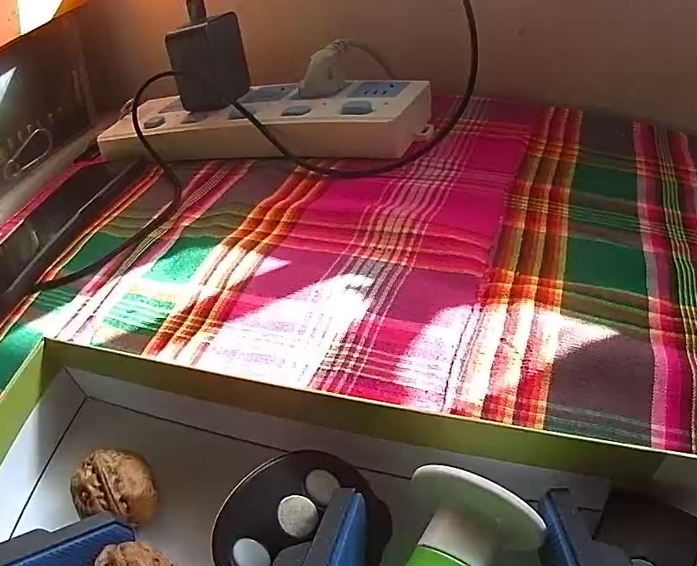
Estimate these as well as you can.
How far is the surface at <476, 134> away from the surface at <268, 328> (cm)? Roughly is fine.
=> approx 19 centimetres
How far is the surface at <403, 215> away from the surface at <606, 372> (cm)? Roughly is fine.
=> approx 12 centimetres
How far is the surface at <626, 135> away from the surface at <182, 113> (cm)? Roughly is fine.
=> approx 31 centimetres
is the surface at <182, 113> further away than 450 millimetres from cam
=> no
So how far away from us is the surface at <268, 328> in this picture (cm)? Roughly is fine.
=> I'd estimate 20 centimetres.
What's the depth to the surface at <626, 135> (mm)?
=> 296 millimetres or so.
